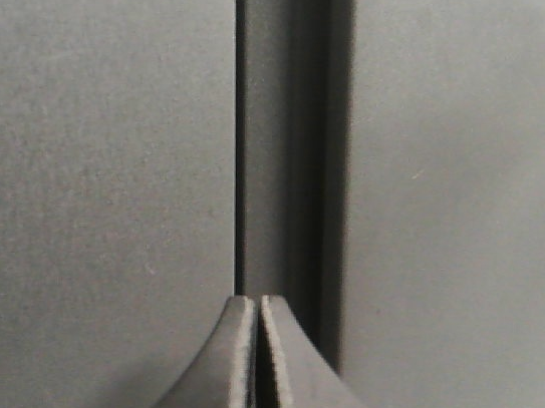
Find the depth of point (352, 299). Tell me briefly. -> Approximately 0.209 m.
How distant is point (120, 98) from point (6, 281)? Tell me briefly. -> Estimated: 0.055 m.
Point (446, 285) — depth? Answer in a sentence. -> That's 0.257 m.
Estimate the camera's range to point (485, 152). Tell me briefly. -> 0.264 m or so.
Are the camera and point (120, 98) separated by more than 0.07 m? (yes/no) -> yes
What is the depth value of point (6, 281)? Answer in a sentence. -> I'd say 0.121 m.
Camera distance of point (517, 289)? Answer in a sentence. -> It's roughly 0.325 m from the lens.
